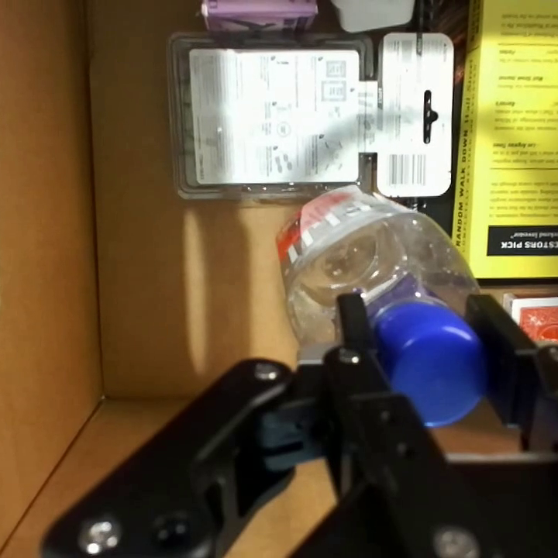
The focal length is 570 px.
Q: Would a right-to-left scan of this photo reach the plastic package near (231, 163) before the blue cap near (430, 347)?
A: no
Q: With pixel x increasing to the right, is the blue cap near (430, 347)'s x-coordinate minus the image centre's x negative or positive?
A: positive
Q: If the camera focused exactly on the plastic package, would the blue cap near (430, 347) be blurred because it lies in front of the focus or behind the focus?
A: in front of the focus
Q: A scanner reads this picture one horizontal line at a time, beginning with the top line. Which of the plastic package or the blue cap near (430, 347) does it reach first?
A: the plastic package
